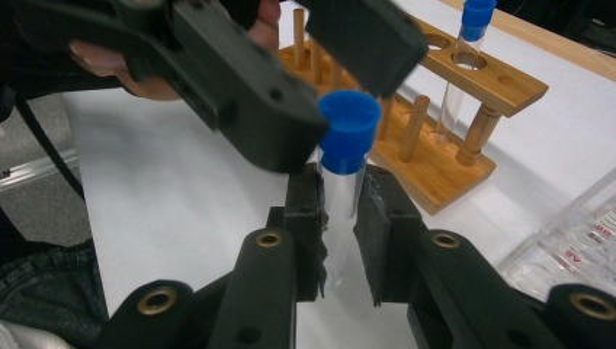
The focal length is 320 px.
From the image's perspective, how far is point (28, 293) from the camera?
0.781ft

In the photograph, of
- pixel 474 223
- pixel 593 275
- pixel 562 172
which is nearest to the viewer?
pixel 593 275

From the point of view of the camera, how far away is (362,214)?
9.1 cm

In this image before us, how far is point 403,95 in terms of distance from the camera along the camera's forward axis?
32.2 cm

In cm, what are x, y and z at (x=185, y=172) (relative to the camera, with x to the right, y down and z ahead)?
(-10.0, -0.1, 25.8)

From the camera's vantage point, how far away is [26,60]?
0.222 meters

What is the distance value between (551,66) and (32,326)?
540 mm

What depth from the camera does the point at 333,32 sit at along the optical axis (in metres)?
0.106

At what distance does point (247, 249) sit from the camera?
6.7 cm

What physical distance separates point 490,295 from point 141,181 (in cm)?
25.9

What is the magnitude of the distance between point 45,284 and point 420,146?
315 mm

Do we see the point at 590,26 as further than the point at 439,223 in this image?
Yes

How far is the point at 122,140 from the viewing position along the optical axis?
0.929 feet

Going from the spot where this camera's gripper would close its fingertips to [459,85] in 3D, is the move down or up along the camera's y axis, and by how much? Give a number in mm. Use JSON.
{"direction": "up", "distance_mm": 63}

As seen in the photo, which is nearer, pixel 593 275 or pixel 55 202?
pixel 593 275

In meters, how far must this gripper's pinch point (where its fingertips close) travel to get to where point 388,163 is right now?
0.146

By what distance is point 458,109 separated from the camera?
23.3cm

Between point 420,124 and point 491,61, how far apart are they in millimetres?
59

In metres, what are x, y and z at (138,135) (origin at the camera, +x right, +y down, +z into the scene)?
(-0.154, -0.035, 0.287)

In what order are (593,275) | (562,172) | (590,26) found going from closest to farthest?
(593,275)
(562,172)
(590,26)

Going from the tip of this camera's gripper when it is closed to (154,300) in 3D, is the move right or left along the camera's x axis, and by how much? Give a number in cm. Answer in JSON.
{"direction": "left", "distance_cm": 3.7}

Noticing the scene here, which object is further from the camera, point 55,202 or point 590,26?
point 590,26

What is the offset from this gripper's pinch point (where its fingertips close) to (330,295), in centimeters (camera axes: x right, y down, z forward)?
(0.5, 6.8, 8.1)

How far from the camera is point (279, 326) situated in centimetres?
4.7

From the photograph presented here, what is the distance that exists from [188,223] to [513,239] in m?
0.229

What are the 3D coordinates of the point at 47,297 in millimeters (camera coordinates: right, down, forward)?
(-198, 94, 239)

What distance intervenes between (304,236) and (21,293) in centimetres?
28.0
